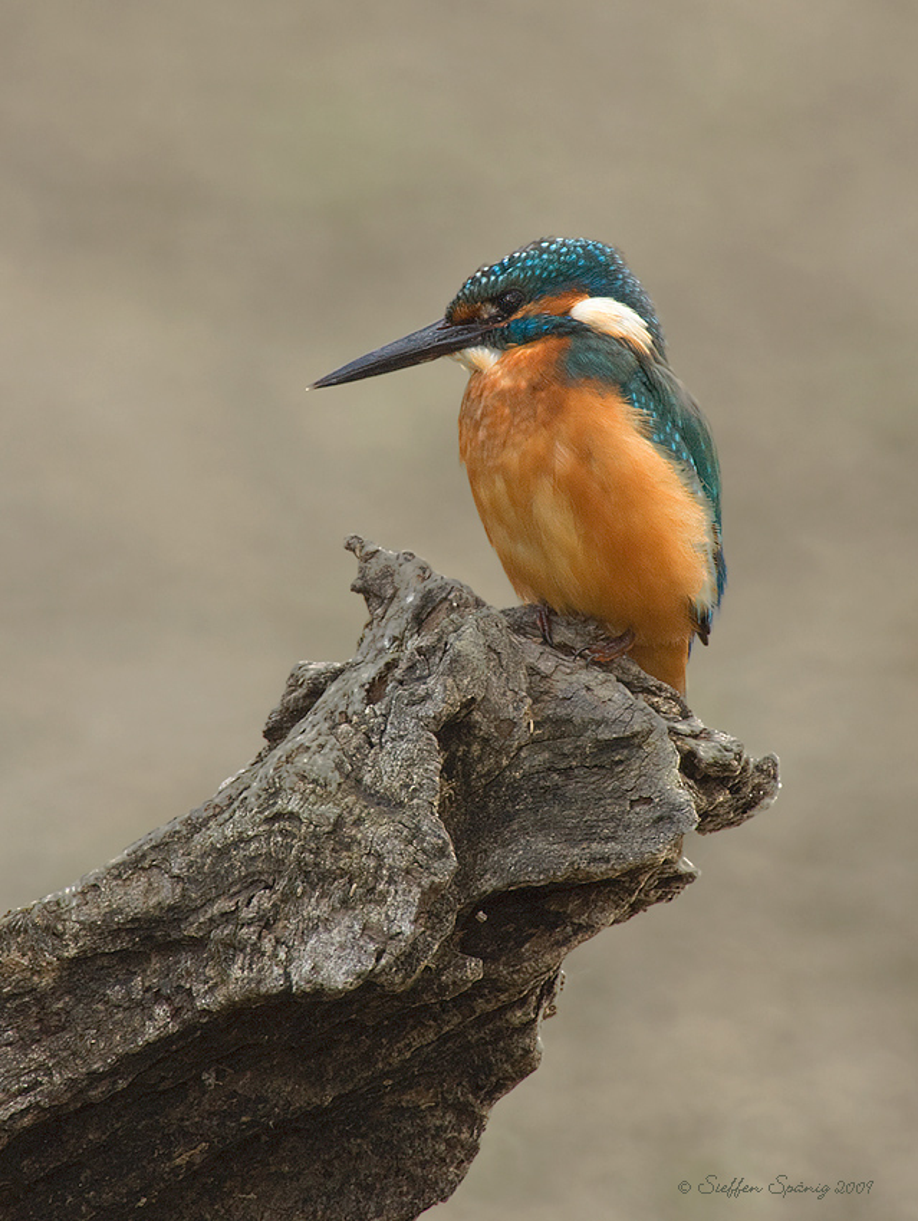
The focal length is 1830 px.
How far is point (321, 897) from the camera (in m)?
0.29
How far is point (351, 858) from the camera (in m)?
0.30
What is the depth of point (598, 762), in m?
0.32
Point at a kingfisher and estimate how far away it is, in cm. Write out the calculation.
Location: (581, 448)
Edges: (494, 263), (684, 690)
Size in the image = √((684 − 494)² + (690 − 263)²) = 467 px
Actual size ≈ 10.0 cm
Distance = focal length × actual size / size in the image = 1830 × 10.0 / 467 = 39.2 cm
